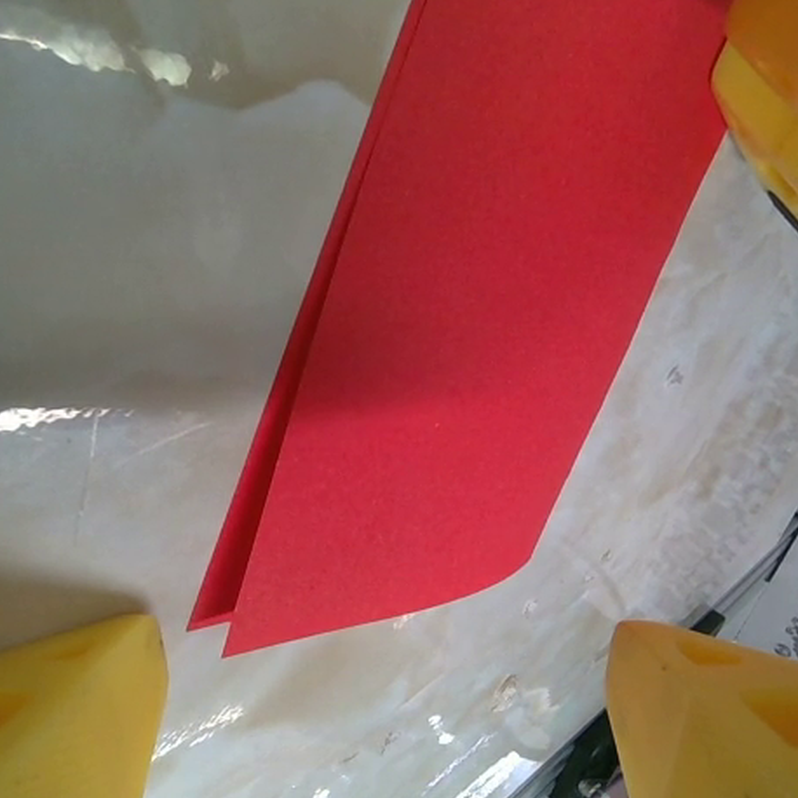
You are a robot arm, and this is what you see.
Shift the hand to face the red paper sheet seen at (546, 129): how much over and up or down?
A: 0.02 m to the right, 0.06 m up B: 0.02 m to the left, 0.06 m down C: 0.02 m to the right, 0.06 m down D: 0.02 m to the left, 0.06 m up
A
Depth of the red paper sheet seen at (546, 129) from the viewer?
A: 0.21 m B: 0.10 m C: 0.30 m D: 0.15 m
B
